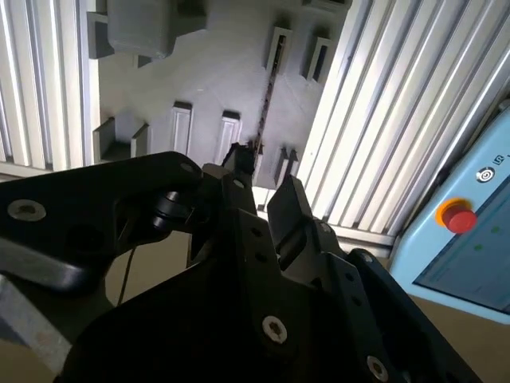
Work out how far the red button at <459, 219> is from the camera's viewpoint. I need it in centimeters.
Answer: In this image, the depth of the red button at <459, 219> is roughly 31.7 centimeters.
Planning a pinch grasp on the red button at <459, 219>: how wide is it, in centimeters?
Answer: The width across the red button at <459, 219> works out to 3.0 centimeters.
